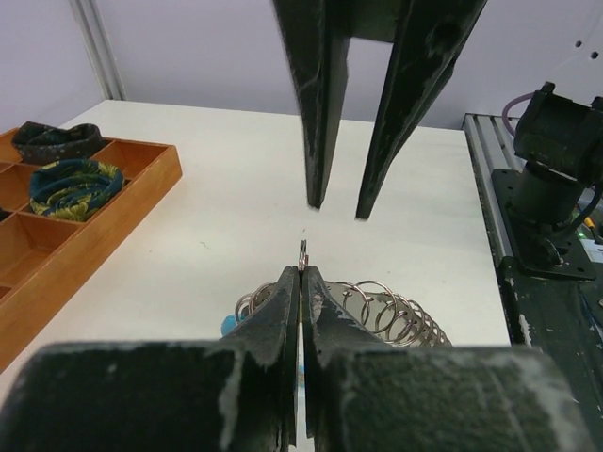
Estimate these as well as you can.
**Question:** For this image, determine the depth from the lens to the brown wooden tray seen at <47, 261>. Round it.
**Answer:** 32 cm, roughly.

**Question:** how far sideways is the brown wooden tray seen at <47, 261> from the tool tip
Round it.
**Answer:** Approximately 22 cm to the left.

